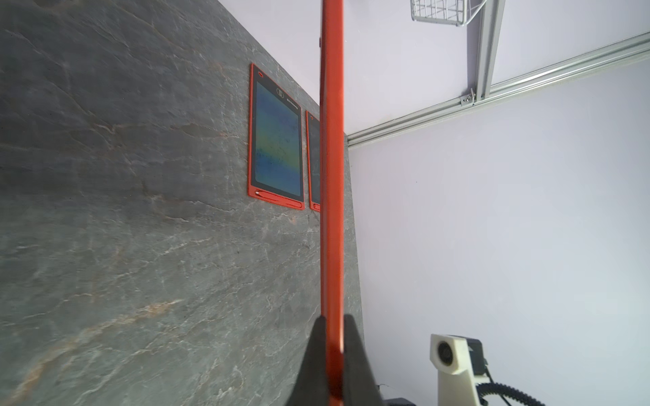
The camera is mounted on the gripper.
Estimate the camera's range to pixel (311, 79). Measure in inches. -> Around 20.9 inches.
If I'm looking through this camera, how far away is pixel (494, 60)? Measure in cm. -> Approximately 49.4 centimetres.
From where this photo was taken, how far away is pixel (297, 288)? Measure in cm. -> Close to 40.7 centimetres.
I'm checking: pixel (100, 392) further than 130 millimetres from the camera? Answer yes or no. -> yes
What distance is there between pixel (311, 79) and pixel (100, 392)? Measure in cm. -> About 55.5 centimetres, straight-line.
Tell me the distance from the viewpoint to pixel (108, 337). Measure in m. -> That's 0.186 metres.
